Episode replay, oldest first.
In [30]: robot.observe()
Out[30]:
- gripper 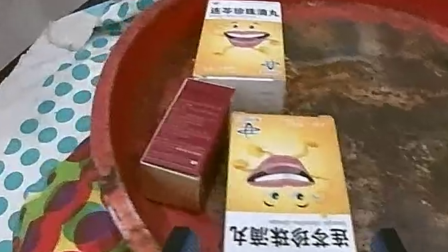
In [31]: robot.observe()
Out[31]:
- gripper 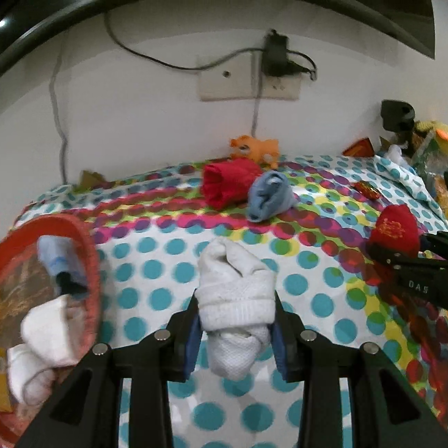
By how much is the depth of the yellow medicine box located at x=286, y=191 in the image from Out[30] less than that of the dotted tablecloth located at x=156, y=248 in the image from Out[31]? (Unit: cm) 6.0cm
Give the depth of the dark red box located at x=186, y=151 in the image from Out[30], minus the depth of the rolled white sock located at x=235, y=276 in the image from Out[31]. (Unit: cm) 7.1cm
